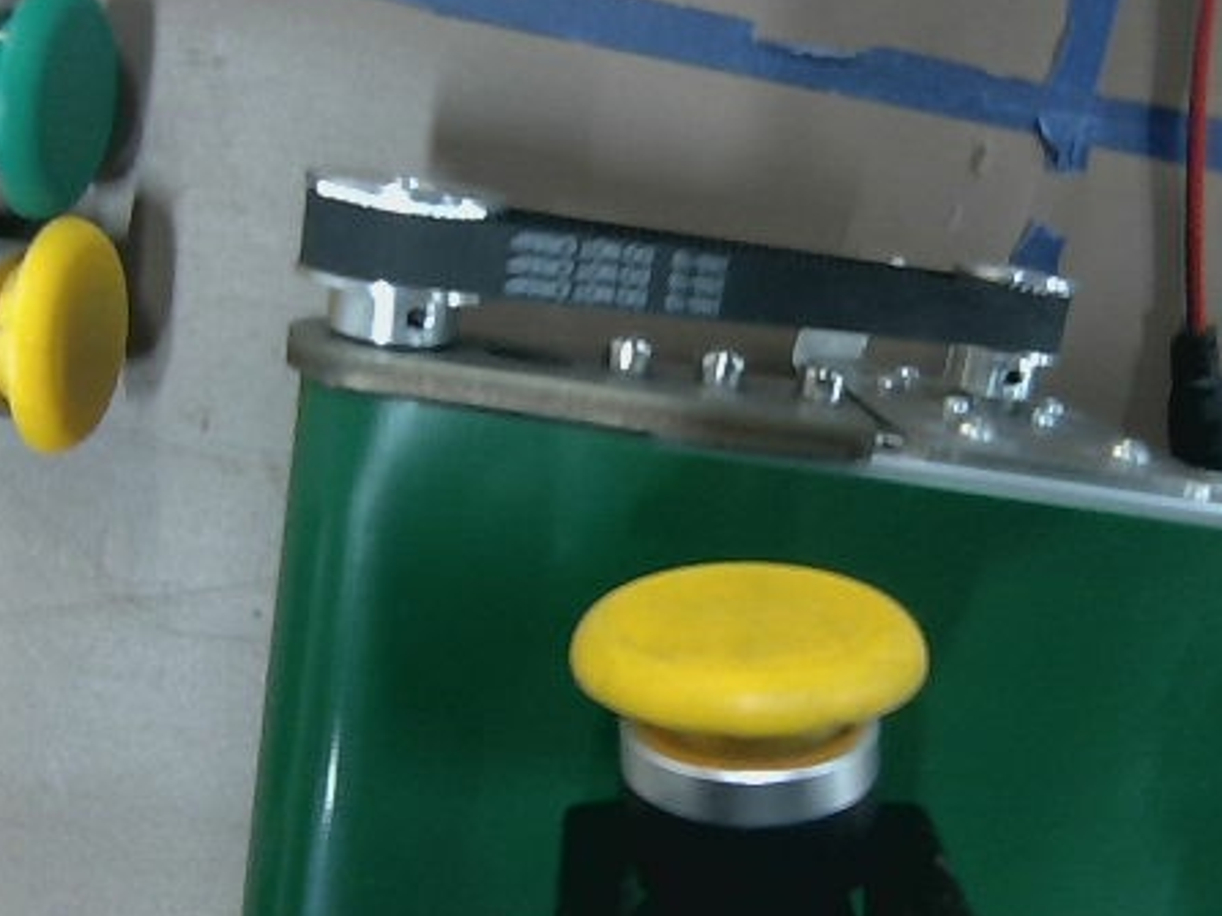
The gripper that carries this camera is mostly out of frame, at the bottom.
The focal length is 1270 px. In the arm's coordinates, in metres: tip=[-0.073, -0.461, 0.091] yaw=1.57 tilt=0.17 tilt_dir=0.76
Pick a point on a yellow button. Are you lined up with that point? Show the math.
Yellow button: pixel (744, 646)
Where the gripper would land: (743, 883)
Offset right in the picture ≈ -0.002 m
Offset up in the picture ≈ 0.037 m
Picture right, in the arm's axes = (cos(yaw), sin(yaw)) = (cos(1.57), sin(1.57)) = (0.001, 1.000)
Picture up, in the arm's axes = (-sin(yaw), cos(yaw)) = (-1.000, 0.001)
Move = offset right · picture right + offset up · picture up = -0.002 · (0.001, 1.000) + 0.037 · (-1.000, 0.001) = (-0.037, -0.002) m
New position = tip + move = (-0.073, -0.461) + (-0.037, -0.002) = (-0.110, -0.463) m
Length of the move = √((-0.037)² + (-0.002)²) = 0.037 m
Lined up (within 0.02 m)? 0.037 ≥ 0.02, so no
